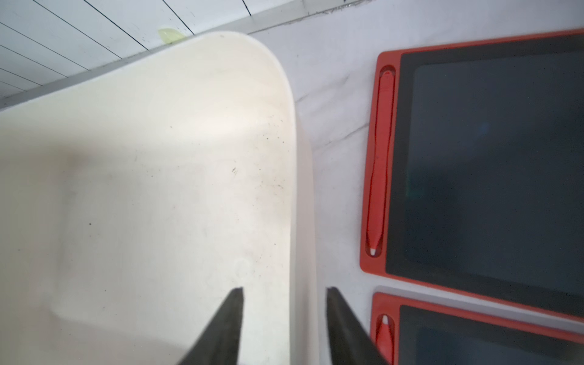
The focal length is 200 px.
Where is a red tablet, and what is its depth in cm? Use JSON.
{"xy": [473, 223], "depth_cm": 11.6}
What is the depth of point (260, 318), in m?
0.148
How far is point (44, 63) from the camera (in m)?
0.308
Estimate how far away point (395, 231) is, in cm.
12.9
